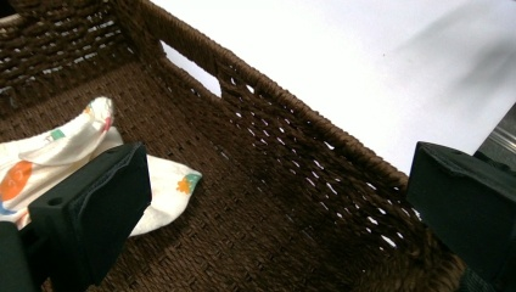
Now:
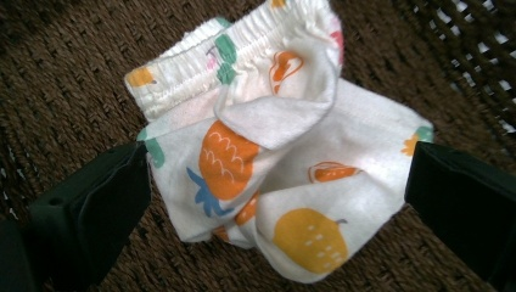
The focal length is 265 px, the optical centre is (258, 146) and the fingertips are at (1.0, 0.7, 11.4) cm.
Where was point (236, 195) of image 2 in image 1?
[15, 195]
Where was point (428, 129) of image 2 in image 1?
[196, 175]
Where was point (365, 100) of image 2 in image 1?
[158, 163]
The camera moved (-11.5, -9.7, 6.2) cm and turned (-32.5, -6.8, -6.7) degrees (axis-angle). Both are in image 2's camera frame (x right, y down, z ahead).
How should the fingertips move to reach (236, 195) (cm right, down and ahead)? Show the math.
In image 1: (15, 195)
Lens distortion: small
Corrected for the turn = (15, 195) rotated by (32.5, 6.8, 6.7) degrees = (55, 14)
Shift in x = 55 - 236 = -181 px
Pixels from centre = 55 - 258 = -203 px
Depth = (focal length * move right - pixels from centre * move ahead) / shift = (265 * (-11.5) - (-203) * 6.2) / (-181) = (-3047.5 - (-1258.6)) / (-181) = -1788.9 / (-181) = 9.9 cm
Right of the camera = (x - centre x) * depth / focal length = (236 - 258) * 9.9 / 265 = -0.8 cm
Down from the camera = (y - centre y) * depth / focal length = (195 - 146) * 9.9 / 265 = 1.8 cm
Offset = (right, down, depth) - fingertips = (-0.8, 1.8, 9.9) - (1.0, 0.7, 11.4) = (-1.8, 1.1, -1.5) cm
Between the fingers? yes
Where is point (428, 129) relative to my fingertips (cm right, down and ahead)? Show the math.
In image 1: (196, 175)
Lens distortion: small
Corrected for the turn = (196, 175) rotated by (32.5, 6.8, 6.7) degrees = (230, 10)
Shift in x = 230 - 428 = -198 px
Pixels from centre = 230 - 258 = -28 px
Depth = (focal length * move right - pixels from centre * move ahead) / shift = (265 * (-11.5) - (-28) * 6.2) / (-198) = (-3047.5 - (-173.6)) / (-198) = -2873.9 / (-198) = 14.5 cm
Right of the camera = (x - centre x) * depth / focal length = (428 - 258) * 14.5 / 265 = 9.3 cm
Down from the camera = (y - centre y) * depth / focal length = (129 - 146) * 14.5 / 265 = -0.9 cm
Offset = (right, down, depth) - fingertips = (9.3, -0.9, 14.5) - (1.0, 0.7, 11.4) = (8.3, -1.6, 3.1) cm
Between the fingers? no
